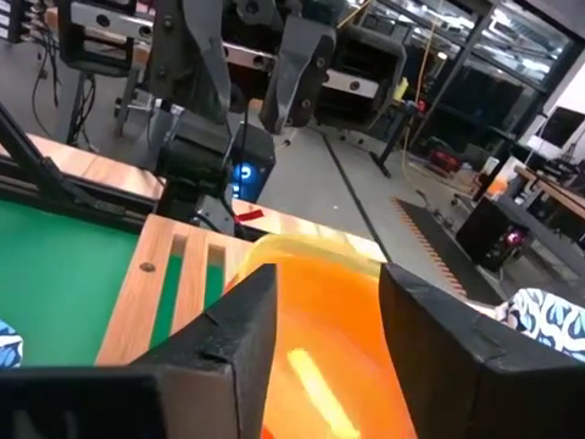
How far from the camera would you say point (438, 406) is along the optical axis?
0.243ft

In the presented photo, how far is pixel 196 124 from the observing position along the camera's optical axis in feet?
1.546

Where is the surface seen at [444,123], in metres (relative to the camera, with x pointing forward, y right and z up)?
(4.656, 1.798, 1.132)

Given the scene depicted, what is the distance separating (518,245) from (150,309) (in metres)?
3.645

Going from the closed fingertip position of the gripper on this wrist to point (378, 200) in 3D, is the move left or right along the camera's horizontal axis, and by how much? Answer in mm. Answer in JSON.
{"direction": "right", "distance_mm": 769}

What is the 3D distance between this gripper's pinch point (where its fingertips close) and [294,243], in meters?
0.076

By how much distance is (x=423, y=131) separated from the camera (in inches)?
183.73

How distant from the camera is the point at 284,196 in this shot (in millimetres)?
2817

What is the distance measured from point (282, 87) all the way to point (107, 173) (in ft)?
1.470

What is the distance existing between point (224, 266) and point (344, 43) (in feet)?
0.505

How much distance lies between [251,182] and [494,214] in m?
2.497

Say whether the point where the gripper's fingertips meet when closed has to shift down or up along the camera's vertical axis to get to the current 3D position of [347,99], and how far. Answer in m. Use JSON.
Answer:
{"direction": "up", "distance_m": 0.095}

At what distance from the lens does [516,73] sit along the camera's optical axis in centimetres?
450.3

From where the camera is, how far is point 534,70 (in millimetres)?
4503

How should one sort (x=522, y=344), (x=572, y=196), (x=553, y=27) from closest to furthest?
(x=522, y=344) → (x=572, y=196) → (x=553, y=27)

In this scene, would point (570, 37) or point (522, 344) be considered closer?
point (522, 344)

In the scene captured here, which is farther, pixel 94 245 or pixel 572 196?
pixel 572 196

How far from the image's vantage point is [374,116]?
0.251 meters

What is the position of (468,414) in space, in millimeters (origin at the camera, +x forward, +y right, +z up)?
(64, 29, -32)

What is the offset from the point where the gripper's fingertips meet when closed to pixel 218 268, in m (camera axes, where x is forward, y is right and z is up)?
(0.143, -0.059, -0.013)

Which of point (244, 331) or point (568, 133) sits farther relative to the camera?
point (568, 133)

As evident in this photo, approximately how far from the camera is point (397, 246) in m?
2.927

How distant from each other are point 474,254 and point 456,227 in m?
0.395

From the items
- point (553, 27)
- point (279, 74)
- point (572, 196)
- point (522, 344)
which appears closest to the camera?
point (522, 344)

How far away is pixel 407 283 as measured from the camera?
9.1 centimetres

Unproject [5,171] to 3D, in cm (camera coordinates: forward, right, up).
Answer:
(46.4, -33.3, 5.6)

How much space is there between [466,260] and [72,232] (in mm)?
3256
